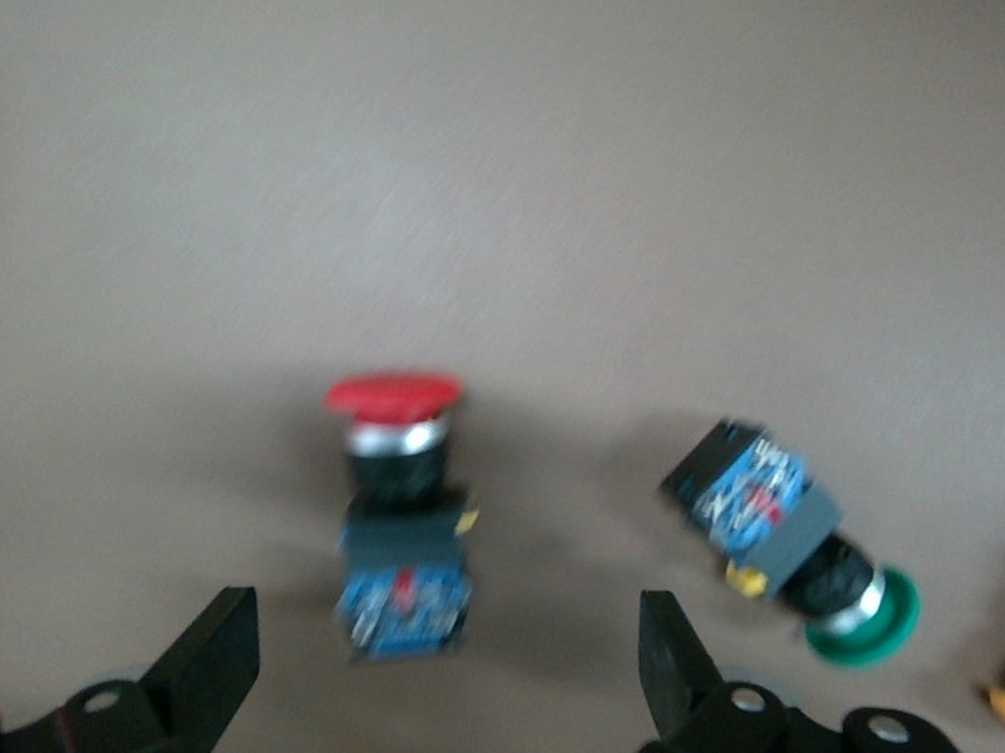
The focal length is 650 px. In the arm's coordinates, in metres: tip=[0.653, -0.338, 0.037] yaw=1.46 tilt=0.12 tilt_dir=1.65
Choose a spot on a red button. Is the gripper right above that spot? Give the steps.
Red button: pixel (396, 510)
Going straight down, the gripper lands at: (447, 576)
Gap right in the image: about -0.014 m
Gap up in the image: about 0.018 m
Image right, in the arm's axes = (cos(yaw), sin(yaw)) = (cos(1.46), sin(1.46)) = (0.111, 0.994)
Image up, in the arm's axes = (-sin(yaw), cos(yaw)) = (-0.994, 0.111)
Move = gap right * image right + gap up * image up = -0.014 * (0.111, 0.994) + 0.018 * (-0.994, 0.111) = (-0.019, -0.012) m
Goal = tip + move = (0.653, -0.338) + (-0.019, -0.012) = (0.634, -0.350) m
Distance to move = sqrt((-0.019)^2 + (-0.012)^2) = 0.022 m
Lined up (within 0.02 m)? 0.022 >= 0.02, so no
